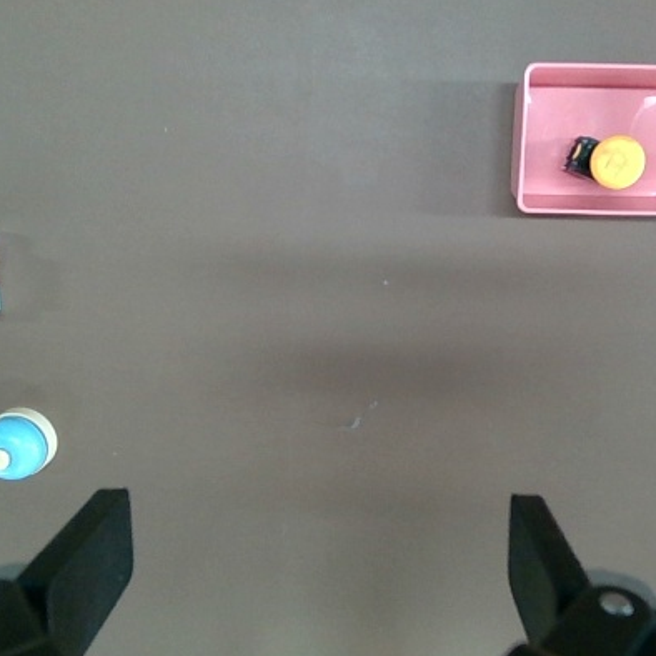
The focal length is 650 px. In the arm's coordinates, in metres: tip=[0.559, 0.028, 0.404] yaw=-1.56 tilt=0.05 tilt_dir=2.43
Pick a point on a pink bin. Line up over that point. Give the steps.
Pink bin: at (546, 140)
Going straight down, the gripper lands at: (368, 270)
Error right in the picture ≈ 0.152 m
Error up in the picture ≈ 0.111 m
Picture right, in the arm's axes = (cos(yaw), sin(yaw)) = (cos(-1.56), sin(-1.56)) = (0.011, -1.000)
Picture up, in the arm's axes = (-sin(yaw), cos(yaw)) = (1.000, 0.011)
Move = error right · picture right + error up · picture up = 0.152 · (0.011, -1.000) + 0.111 · (1.000, 0.011) = (0.113, -0.151) m
Goal = tip + move = (0.559, 0.028) + (0.113, -0.151) = (0.672, -0.123) m
Length of the move = √(0.113² + (-0.151)²) = 0.189 m
Lined up already (within 0.02 m)? 0.189 ≥ 0.02, so no
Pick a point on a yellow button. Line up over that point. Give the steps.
Yellow button: at (610, 164)
Going straight down, the gripper lands at: (368, 270)
Error right in the picture ≈ 0.179 m
Error up in the picture ≈ 0.090 m
Picture right, in the arm's axes = (cos(yaw), sin(yaw)) = (cos(-1.56), sin(-1.56)) = (0.011, -1.000)
Picture up, in the arm's axes = (-sin(yaw), cos(yaw)) = (1.000, 0.011)
Move = error right · picture right + error up · picture up = 0.179 · (0.011, -1.000) + 0.090 · (1.000, 0.011) = (0.092, -0.178) m
Goal = tip + move = (0.559, 0.028) + (0.092, -0.178) = (0.651, -0.150) m
Length of the move = √(0.092² + (-0.178)²) = 0.200 m
Lined up already (within 0.02 m)? 0.200 ≥ 0.02, so no
